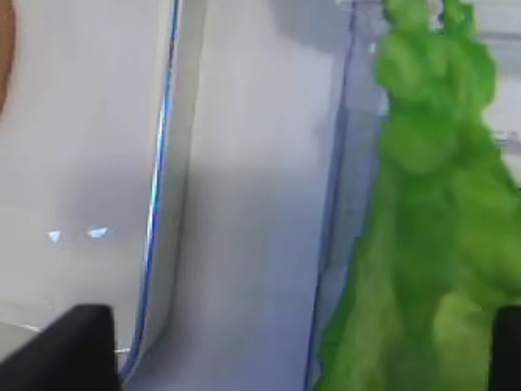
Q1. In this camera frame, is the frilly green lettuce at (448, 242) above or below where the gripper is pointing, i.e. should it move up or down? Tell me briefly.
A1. It's up.

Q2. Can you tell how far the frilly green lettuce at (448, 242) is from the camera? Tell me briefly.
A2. About 120 mm.

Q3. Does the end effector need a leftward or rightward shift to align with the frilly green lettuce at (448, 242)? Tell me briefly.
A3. Right.

